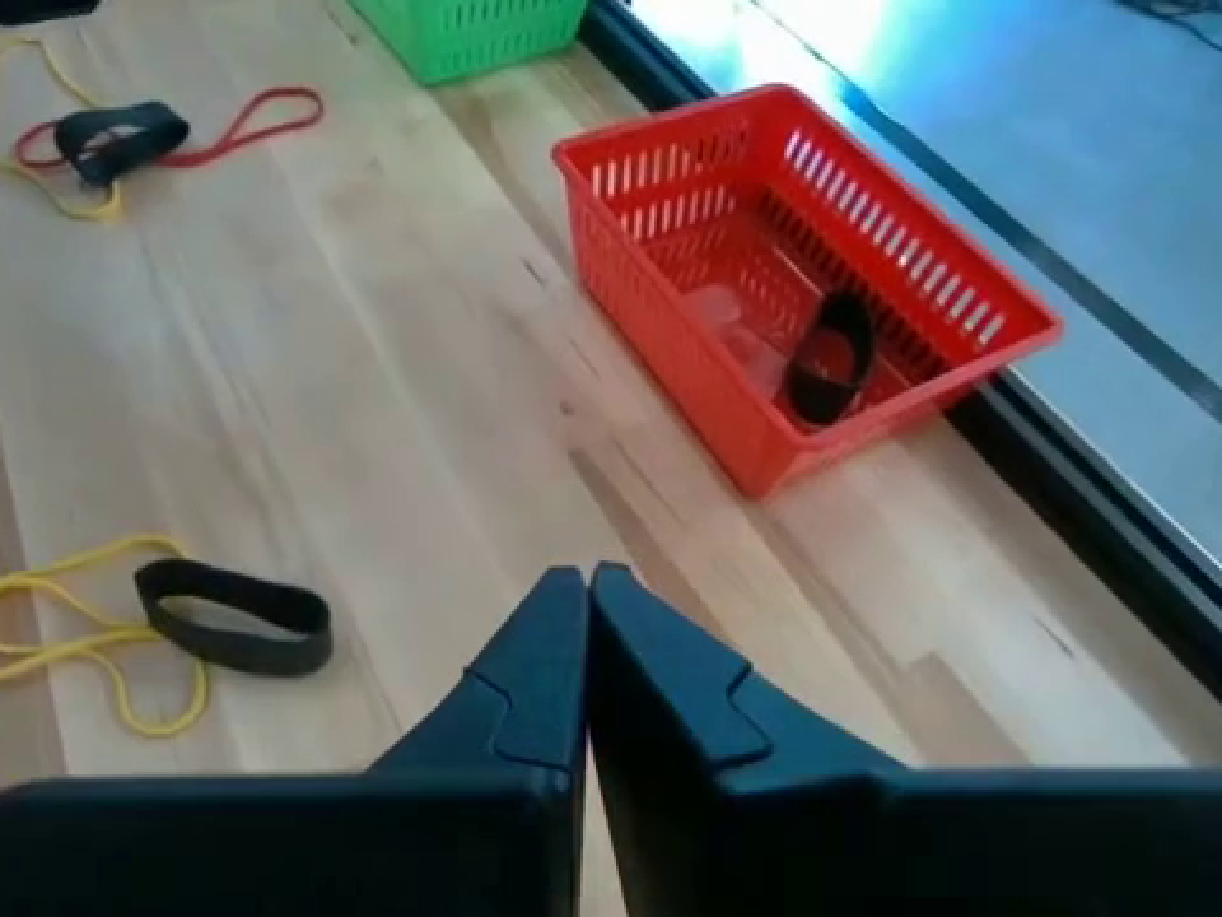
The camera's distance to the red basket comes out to 347 mm.
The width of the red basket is 116 mm.
